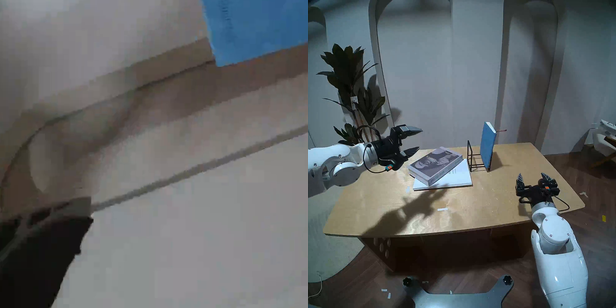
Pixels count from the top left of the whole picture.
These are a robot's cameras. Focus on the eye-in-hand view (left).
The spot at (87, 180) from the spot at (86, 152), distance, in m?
0.17 m

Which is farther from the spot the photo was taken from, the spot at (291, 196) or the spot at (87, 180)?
the spot at (87, 180)

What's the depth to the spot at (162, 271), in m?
1.38 m

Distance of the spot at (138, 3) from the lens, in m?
2.32 m

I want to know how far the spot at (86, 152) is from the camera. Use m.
2.06 m

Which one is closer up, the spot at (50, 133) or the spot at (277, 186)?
the spot at (277, 186)

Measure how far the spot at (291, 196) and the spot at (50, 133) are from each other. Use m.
1.45 m

